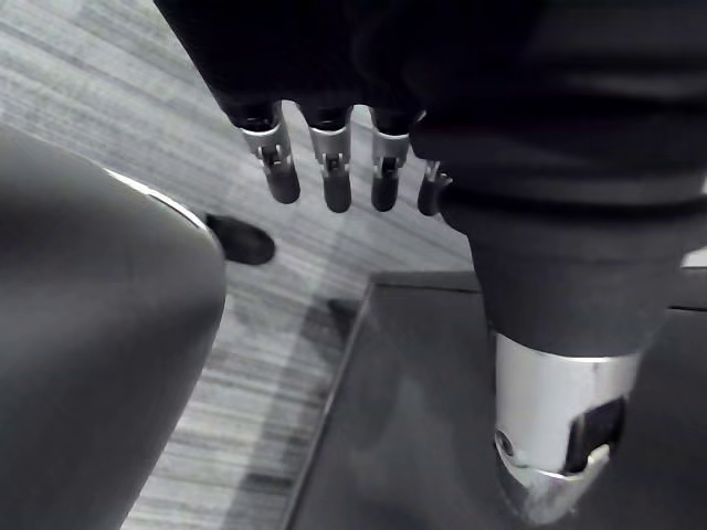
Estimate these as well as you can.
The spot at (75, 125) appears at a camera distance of 50.5 cm.
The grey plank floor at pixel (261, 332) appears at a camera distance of 62.3 cm.
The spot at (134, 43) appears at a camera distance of 53.4 cm.
